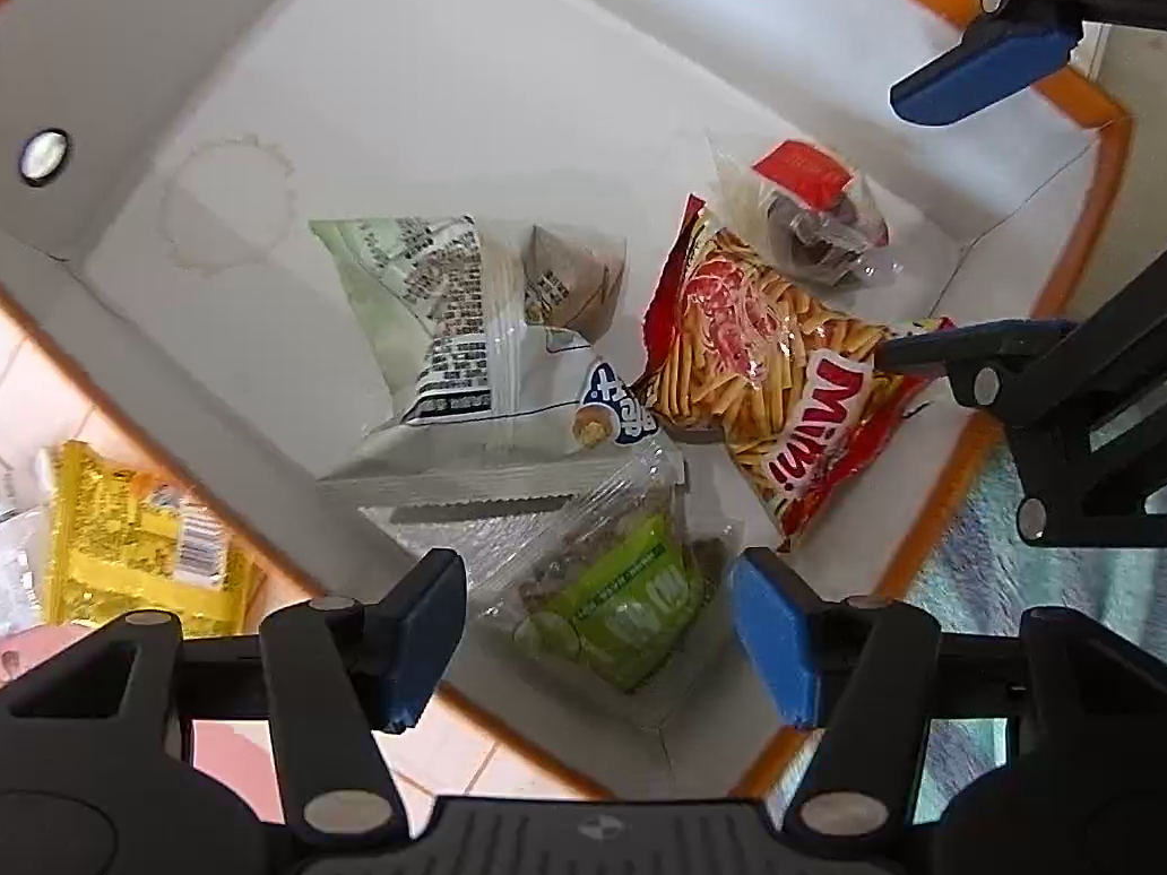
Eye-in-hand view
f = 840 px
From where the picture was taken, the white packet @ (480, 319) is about 228 mm away.
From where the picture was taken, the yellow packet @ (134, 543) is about 265 mm away.
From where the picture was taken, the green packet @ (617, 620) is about 228 mm away.
